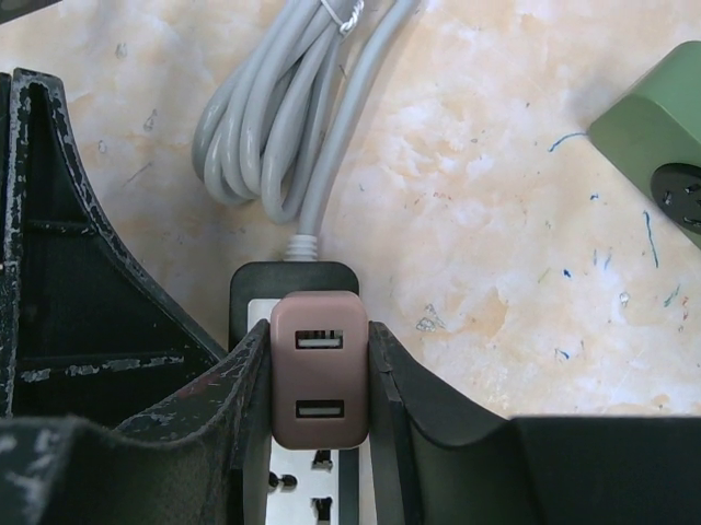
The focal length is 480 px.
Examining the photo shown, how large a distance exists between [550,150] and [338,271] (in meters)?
0.11

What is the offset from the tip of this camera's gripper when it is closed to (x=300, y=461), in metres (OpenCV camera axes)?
(-0.010, 0.051, 0.022)

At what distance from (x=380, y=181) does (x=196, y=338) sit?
0.344ft

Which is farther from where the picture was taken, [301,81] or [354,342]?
[301,81]

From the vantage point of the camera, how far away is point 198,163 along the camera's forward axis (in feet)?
0.61

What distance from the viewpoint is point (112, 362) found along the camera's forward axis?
132 millimetres

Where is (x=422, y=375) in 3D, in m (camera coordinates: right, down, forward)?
(0.015, 0.024, 0.100)

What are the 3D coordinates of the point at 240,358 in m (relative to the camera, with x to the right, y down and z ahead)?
(-0.025, 0.022, 0.108)

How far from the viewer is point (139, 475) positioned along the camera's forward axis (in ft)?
0.15

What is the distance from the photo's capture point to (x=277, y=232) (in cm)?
20.9

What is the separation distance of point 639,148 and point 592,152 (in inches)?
0.90

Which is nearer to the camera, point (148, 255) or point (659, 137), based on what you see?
point (659, 137)

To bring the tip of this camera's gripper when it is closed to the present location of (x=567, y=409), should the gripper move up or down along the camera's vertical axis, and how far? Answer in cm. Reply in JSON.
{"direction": "down", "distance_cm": 4.0}

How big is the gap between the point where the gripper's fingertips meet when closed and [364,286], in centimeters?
5.9

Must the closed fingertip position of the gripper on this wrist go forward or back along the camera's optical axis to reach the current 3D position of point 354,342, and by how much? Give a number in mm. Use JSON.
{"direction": "back", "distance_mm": 21}

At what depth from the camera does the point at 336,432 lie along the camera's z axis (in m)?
0.13

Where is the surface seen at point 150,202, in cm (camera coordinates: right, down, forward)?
(-9.0, -2.7, 21.2)

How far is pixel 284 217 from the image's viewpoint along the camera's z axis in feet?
0.62

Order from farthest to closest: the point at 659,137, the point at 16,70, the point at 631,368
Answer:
the point at 631,368
the point at 659,137
the point at 16,70

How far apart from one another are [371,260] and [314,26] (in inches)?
3.80

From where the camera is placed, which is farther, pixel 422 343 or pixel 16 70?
pixel 422 343

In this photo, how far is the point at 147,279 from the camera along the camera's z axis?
0.454 ft

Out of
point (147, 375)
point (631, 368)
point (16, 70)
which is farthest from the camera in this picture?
point (631, 368)

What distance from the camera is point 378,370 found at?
0.11 m

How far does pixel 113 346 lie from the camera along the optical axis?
136 millimetres

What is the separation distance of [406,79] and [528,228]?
0.09 m

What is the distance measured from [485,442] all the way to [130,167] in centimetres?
21.3
